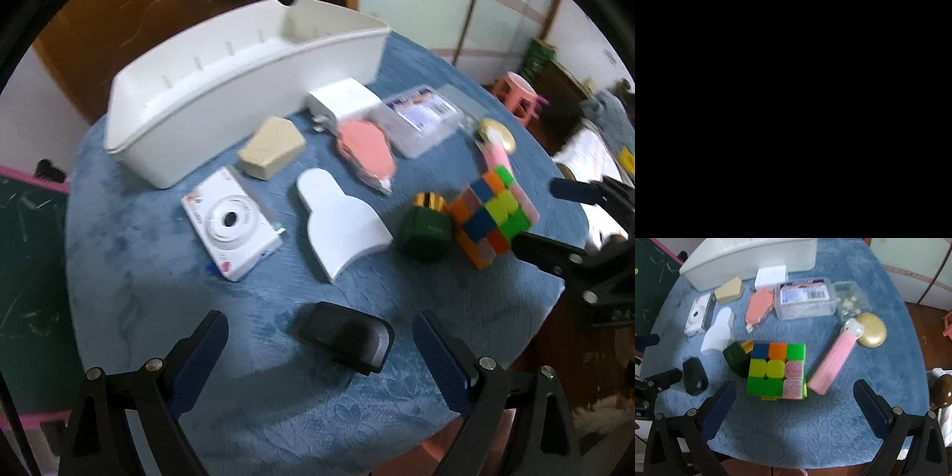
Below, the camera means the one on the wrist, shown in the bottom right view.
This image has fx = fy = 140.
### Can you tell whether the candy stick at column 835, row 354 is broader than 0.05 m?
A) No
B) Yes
A) No

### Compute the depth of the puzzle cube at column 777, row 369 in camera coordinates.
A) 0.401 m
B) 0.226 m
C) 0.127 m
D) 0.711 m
C) 0.127 m

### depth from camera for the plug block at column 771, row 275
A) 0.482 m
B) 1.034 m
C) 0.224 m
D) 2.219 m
C) 0.224 m

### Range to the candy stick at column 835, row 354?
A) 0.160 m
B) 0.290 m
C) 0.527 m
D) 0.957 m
A) 0.160 m

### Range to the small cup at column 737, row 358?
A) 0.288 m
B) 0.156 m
B) 0.156 m

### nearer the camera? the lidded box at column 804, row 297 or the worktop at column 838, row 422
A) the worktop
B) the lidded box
A) the worktop

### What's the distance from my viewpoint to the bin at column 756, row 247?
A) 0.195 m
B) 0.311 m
A) 0.195 m

